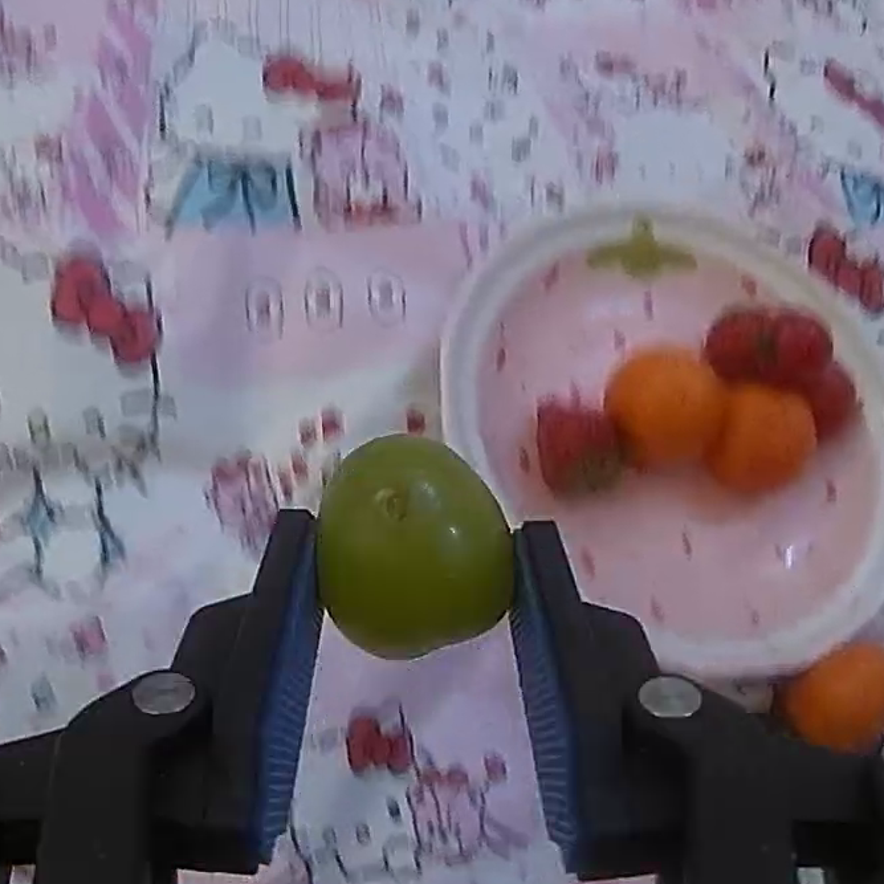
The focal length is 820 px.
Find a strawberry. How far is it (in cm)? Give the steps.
Pixel: (579, 443)
Edge pixels: (572, 398), (585, 493)
Span in the image = √((585 - 572)² + (493 - 398)²) = 96 px
True span ≈ 3.3 cm
Distance = focal length × true span / span in the image = 820 × 3.3 / 96 = 28.2 cm
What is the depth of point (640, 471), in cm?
29.4
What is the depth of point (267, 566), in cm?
10.4
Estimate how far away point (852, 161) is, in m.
0.393
